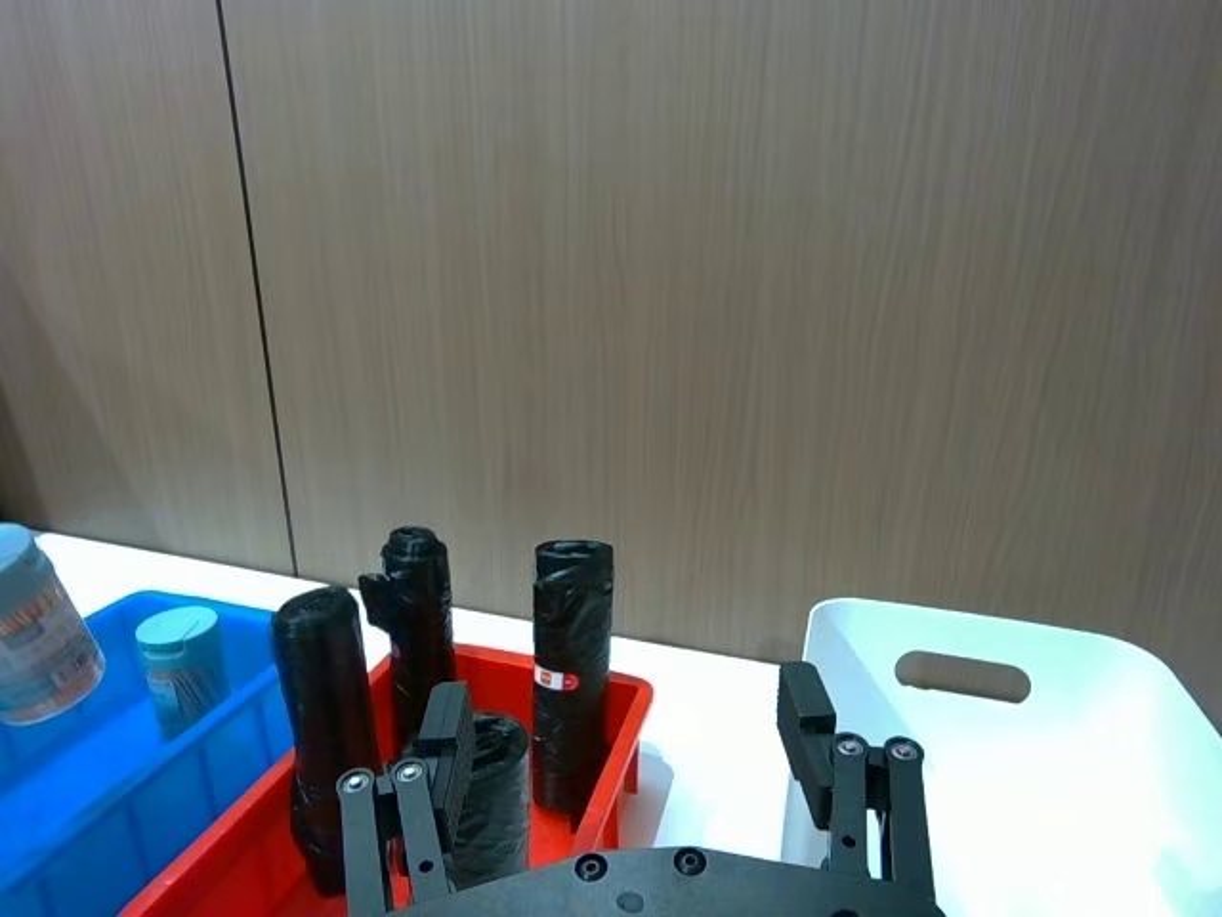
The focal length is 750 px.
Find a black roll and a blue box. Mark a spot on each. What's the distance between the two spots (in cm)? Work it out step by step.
Black roll: at (316, 629), depth ≈ 35.3 cm
Blue box: at (104, 797), depth ≈ 36.7 cm
Offset across the image ≈ 14.1 cm
Depth offset = 36.7 − 35.3 = 1.4 cm
Straight-line distance = √(offset across the image² + depth offset²) = √(14.1² + 1.4²) = 14.2 cm
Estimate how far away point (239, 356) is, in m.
0.686
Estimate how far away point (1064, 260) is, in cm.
47.4
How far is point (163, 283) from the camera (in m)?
0.685
